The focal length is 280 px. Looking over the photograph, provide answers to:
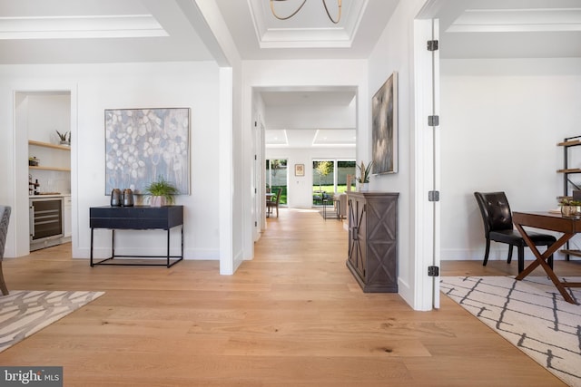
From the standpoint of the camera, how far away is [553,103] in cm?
376

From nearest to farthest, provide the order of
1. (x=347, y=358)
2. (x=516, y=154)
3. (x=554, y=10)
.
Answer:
(x=347, y=358) < (x=554, y=10) < (x=516, y=154)

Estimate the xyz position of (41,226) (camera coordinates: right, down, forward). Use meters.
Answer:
(-3.97, 0.52, 4.39)

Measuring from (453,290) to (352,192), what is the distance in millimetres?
1361

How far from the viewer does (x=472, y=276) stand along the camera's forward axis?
3.03 m

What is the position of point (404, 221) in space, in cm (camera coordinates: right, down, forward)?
(102, 25, 246)

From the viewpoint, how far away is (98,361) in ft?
5.17

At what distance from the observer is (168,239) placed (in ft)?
11.3

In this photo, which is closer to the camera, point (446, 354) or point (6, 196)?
point (446, 354)

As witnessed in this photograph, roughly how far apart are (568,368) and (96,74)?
5507 mm

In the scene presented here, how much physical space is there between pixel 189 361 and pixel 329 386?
0.80 m

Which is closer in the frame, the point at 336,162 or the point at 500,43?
the point at 500,43

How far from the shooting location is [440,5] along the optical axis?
2061mm

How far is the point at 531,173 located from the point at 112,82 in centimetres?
595

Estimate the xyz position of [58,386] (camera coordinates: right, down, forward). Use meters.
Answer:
(-1.16, 0.97, 1.38)

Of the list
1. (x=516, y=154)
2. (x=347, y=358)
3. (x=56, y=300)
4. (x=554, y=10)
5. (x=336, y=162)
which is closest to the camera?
(x=347, y=358)

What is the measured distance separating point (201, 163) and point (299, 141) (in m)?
7.90

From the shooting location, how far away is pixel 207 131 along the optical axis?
383cm

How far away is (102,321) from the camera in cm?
204

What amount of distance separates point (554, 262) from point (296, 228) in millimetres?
4463

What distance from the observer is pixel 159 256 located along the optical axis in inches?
148

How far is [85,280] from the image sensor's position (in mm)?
2955

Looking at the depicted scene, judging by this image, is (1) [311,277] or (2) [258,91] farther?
(2) [258,91]
